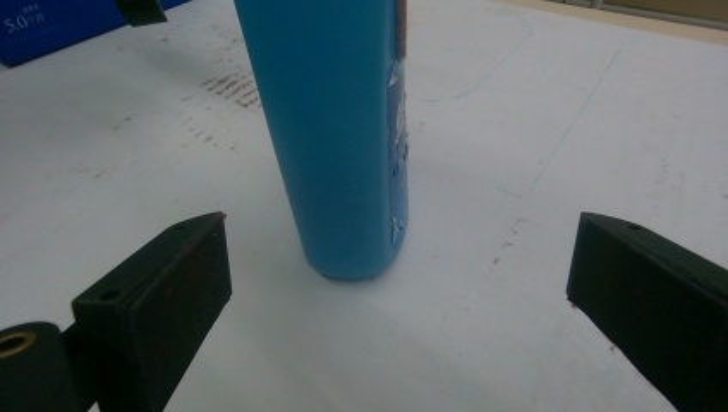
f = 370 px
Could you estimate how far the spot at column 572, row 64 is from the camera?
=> around 38.8 centimeters
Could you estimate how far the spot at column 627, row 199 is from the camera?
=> around 26.2 centimeters
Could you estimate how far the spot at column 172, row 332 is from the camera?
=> around 7.0 centimeters
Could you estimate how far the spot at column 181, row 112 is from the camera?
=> around 36.2 centimeters
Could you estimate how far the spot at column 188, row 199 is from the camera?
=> around 28.2 centimeters
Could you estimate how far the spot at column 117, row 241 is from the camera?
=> around 26.0 centimeters
